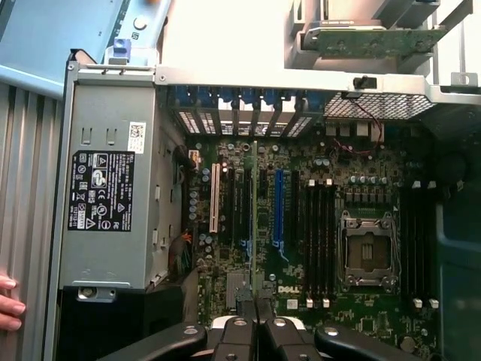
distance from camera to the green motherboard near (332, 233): 0.377 meters
